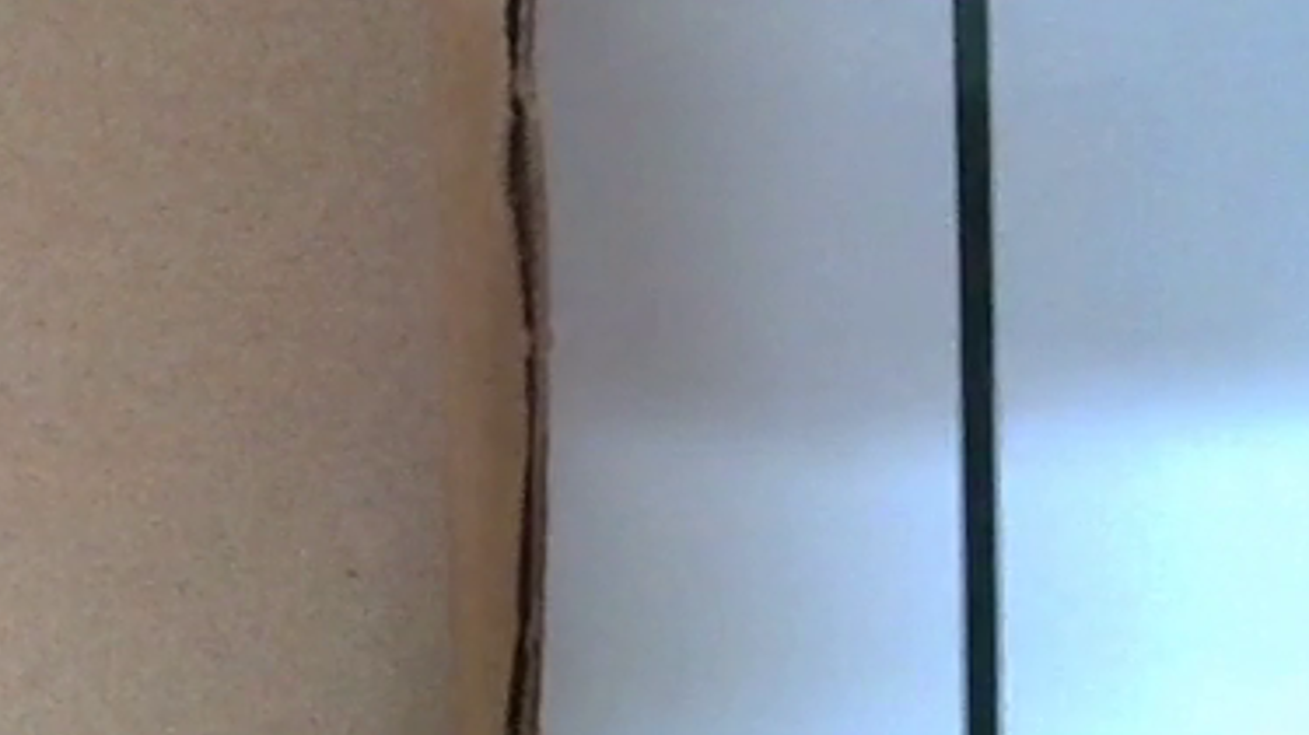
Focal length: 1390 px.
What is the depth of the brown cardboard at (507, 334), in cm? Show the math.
Real size ~ 1.1 cm
Endpoints: (447, 336), (545, 333)
Size in the image = sqrt((545 - 447)**2 + (336 - 333)**2) = 98 px
Distance from the camera = focal length * real size / size in the image = 1390 * 1.1 / 98 = 15.6 cm
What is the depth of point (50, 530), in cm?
15.6
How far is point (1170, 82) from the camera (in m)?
0.145
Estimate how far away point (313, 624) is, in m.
0.153
